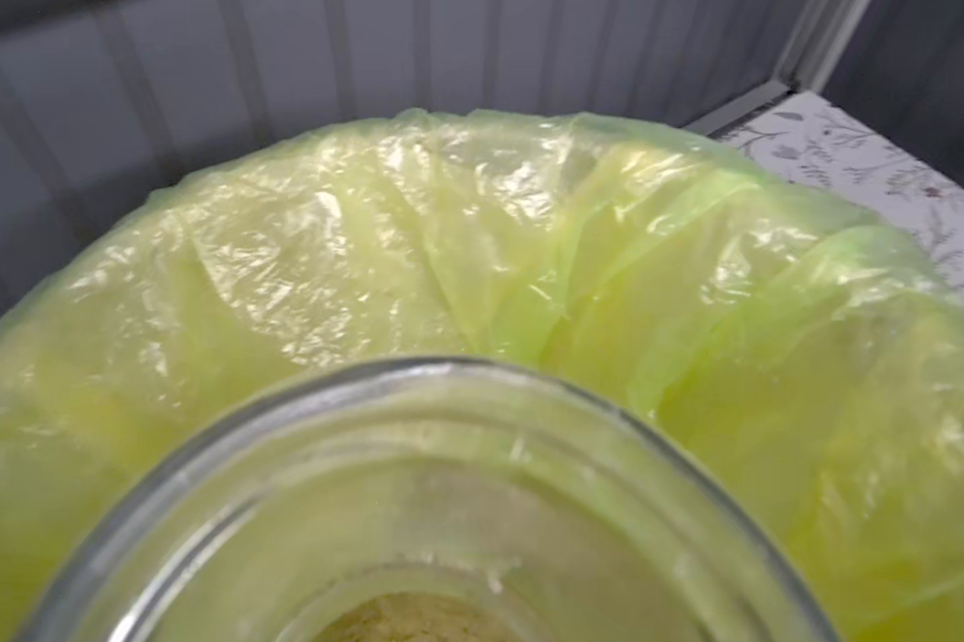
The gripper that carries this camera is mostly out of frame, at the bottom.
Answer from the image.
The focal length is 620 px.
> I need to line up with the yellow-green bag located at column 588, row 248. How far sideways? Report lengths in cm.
Right 5.5 centimetres
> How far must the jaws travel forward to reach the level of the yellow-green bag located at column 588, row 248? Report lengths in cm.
12.0 centimetres
